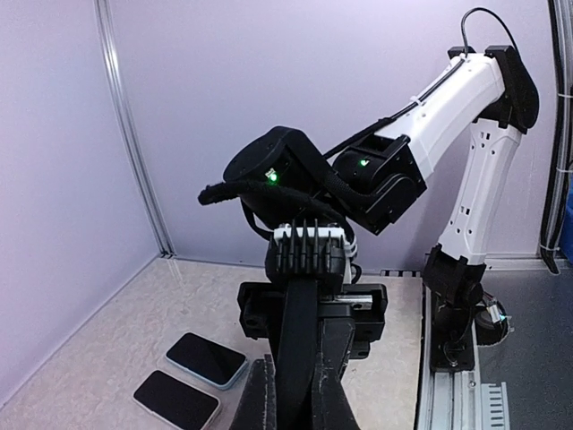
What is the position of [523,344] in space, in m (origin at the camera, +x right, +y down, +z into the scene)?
(0.377, 0.206, 0.378)

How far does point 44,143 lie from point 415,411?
86.0 centimetres

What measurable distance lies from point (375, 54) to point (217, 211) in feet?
1.752

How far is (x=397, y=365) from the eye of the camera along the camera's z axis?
0.423 m

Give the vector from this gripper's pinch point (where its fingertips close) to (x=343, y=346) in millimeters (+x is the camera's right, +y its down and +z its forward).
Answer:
(31, 25, 77)

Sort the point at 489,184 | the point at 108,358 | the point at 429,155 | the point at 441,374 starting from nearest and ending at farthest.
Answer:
the point at 429,155
the point at 489,184
the point at 441,374
the point at 108,358

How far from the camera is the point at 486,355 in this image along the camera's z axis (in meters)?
0.388

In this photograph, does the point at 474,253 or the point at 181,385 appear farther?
the point at 181,385

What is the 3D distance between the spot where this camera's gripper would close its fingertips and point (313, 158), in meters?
0.172

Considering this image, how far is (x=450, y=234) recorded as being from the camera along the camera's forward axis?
390 millimetres

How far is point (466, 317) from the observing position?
0.410m

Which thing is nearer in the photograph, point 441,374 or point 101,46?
point 441,374

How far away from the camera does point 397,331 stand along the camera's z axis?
1.602 feet

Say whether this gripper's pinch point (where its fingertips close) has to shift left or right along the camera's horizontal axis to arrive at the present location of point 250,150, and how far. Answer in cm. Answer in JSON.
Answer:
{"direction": "left", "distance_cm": 3.1}

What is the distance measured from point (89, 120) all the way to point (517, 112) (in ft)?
2.838

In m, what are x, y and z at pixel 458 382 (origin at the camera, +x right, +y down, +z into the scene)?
(0.245, 0.239, 0.362)

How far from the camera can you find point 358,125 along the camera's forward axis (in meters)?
0.587

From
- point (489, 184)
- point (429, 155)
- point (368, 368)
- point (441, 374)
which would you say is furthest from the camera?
point (368, 368)

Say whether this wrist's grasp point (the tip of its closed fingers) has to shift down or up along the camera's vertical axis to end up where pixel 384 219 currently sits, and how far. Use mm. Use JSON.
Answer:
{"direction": "up", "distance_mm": 47}

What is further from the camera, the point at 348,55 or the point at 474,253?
the point at 348,55

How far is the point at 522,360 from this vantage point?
13.90 inches

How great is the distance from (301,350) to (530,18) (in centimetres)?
64.6

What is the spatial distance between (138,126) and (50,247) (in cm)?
39.4

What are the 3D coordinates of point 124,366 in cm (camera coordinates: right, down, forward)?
(-30.6, 28.3, 49.1)

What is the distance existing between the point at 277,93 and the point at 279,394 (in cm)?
60.8

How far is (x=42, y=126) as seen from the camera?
0.541 m

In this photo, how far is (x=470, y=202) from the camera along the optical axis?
14.38 inches
